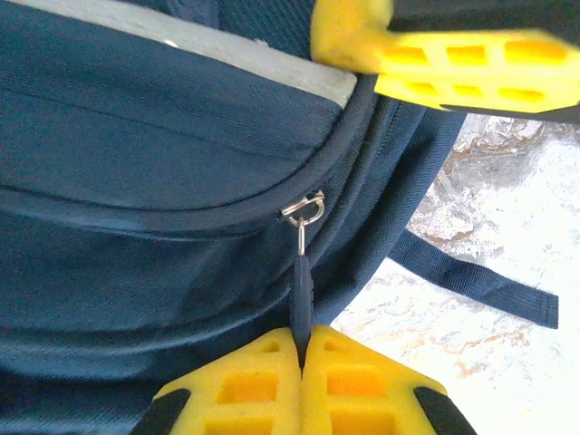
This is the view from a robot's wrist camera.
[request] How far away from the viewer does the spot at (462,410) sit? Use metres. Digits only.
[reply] 0.227
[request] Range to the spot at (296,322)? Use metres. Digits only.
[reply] 0.081
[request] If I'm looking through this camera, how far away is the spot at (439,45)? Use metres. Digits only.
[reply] 0.066
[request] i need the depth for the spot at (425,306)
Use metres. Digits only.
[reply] 0.235
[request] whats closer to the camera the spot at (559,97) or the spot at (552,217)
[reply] spot at (559,97)
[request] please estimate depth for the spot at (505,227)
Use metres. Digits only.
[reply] 0.260
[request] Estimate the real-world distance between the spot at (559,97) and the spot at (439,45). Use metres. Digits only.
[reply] 0.028
